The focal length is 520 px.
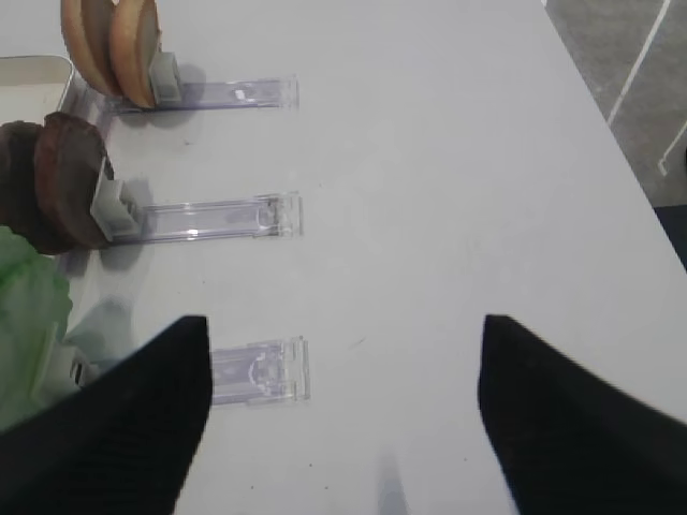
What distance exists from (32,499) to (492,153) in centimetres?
42.1

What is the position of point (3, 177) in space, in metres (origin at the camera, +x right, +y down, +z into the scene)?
(-0.180, -0.034, 0.278)

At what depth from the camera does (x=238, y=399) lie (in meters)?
0.303

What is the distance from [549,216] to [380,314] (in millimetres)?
157

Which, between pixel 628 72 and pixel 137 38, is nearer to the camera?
pixel 137 38

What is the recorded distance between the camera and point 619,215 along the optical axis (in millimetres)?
399

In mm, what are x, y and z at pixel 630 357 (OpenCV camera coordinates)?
(177, 73, 329)

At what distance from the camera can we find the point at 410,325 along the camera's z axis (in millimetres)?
335

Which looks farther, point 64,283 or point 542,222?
point 542,222

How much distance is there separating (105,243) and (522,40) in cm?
43.1

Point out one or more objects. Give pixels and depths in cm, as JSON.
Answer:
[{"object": "lettuce", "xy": [27, 322], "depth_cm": 23.8}]

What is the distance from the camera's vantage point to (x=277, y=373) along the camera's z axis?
1.027 ft

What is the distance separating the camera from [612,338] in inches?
13.26

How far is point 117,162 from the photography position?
0.407 meters

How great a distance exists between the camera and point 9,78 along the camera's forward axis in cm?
44.4

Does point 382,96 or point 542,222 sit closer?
point 542,222

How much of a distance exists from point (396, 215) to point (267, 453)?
0.188 m

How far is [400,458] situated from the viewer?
29.0cm
